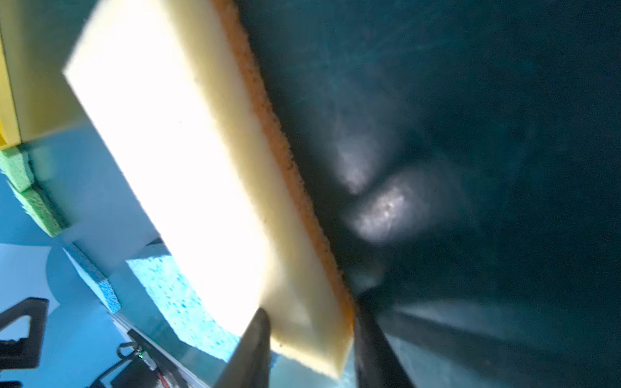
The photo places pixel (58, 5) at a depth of 0.114 m.
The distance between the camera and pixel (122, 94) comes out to 0.078 m.
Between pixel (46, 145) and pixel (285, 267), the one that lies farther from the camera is pixel (46, 145).
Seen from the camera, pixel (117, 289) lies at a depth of 0.407 m.
